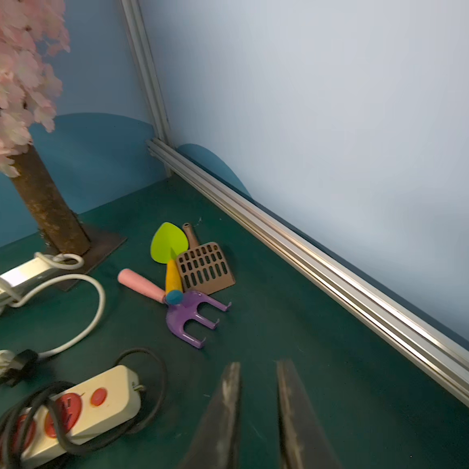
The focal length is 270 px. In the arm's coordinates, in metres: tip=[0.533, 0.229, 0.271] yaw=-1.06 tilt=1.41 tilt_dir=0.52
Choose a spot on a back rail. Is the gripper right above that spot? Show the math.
Back rail: at (369, 310)
Going straight down, the gripper lands: below the image
Gap right in the image ≈ 0.125 m
Gap up in the image ≈ 0.160 m
Image right, in the arm's axes = (cos(yaw), sin(yaw)) = (cos(-1.06), sin(-1.06)) = (0.489, -0.872)
Image up, in the arm's axes = (-sin(yaw), cos(yaw)) = (0.872, 0.489)
Move = gap right × image right + gap up × image up = 0.125 × (0.489, -0.872) + 0.160 × (0.872, 0.489) = (0.201, -0.031) m
Goal = tip + move = (0.533, 0.229) + (0.201, -0.031) = (0.734, 0.198) m
Distance to move = √(0.201² + (-0.031)²) = 0.203 m
Lined up (within 0.02 m)? 0.203 ≥ 0.02, so no
